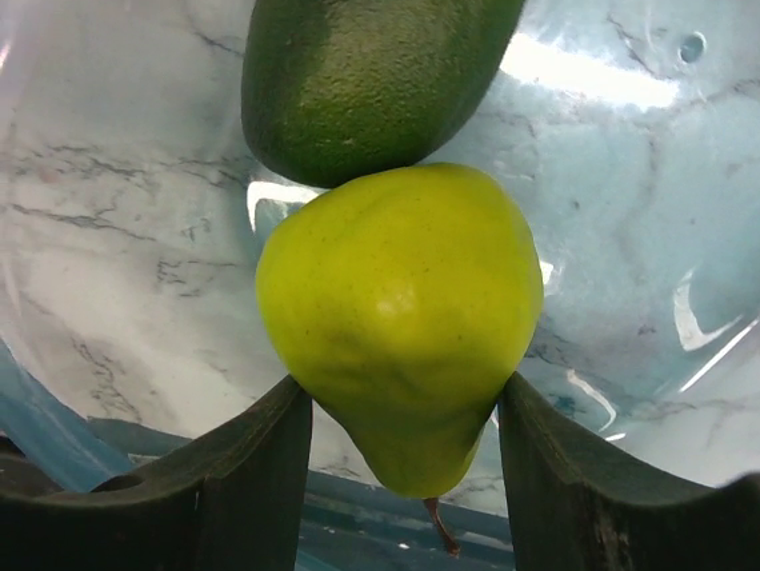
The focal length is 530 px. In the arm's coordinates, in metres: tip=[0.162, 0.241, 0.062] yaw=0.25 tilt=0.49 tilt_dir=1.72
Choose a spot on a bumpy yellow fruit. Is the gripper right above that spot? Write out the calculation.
Bumpy yellow fruit: at (402, 283)
Where the gripper would land: (409, 382)
Offset right in the picture: about -0.001 m
Offset up in the picture: about 0.041 m
Picture right, in the arm's axes = (cos(yaw), sin(yaw)) = (cos(0.25), sin(0.25)) = (0.969, 0.247)
Picture up, in the arm's axes = (-sin(yaw), cos(yaw)) = (-0.247, 0.969)
Move = offset right * picture right + offset up * picture up = -0.001 * (0.969, 0.247) + 0.041 * (-0.247, 0.969) = (-0.011, 0.039) m
New position = tip + move = (0.162, 0.241) + (-0.011, 0.039) = (0.151, 0.280) m
Length of the move = sqrt((-0.011)^2 + 0.039^2) = 0.041 m
Lined up (within 0.02 m)? 0.041 >= 0.02, so no
